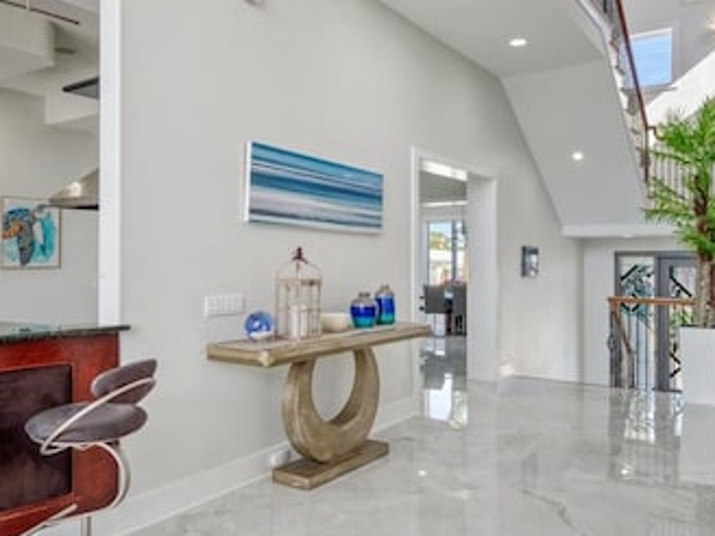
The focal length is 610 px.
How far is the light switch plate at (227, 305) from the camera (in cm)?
361.9
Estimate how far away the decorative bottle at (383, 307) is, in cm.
440.6
